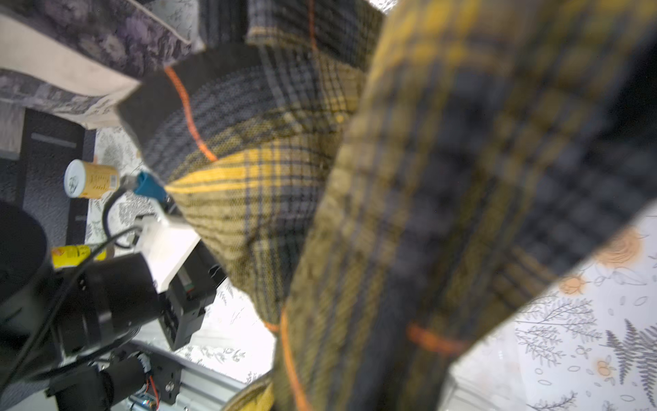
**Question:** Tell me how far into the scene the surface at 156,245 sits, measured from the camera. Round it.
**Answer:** about 7 inches

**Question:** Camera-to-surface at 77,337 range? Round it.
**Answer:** about 6 inches

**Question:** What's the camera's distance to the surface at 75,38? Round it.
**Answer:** about 12 inches

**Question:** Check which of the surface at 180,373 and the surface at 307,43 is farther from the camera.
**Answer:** the surface at 180,373

